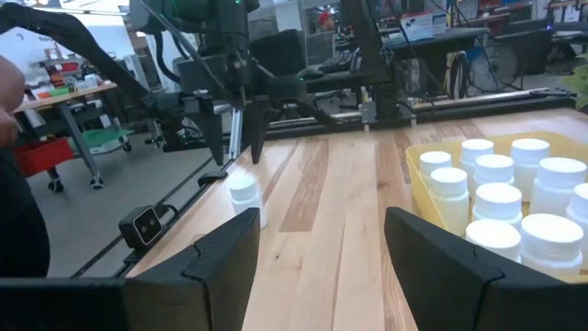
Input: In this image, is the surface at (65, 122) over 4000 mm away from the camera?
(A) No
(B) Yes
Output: (A)
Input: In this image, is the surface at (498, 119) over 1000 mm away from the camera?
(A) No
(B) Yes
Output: (A)
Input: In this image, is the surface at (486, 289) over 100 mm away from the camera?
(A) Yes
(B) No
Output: (B)
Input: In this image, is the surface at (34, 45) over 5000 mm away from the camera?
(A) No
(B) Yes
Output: (A)
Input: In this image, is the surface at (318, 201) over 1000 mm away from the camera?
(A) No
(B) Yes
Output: (A)
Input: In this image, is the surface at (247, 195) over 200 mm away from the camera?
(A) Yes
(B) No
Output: (A)
